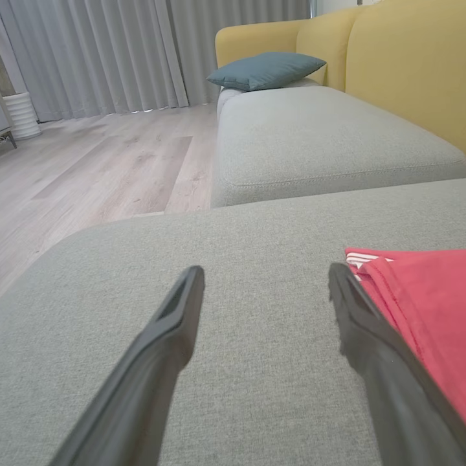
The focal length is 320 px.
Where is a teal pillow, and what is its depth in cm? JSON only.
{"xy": [263, 72], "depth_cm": 155.2}
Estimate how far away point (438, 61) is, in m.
0.801
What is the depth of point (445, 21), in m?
0.768
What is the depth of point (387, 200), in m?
0.427
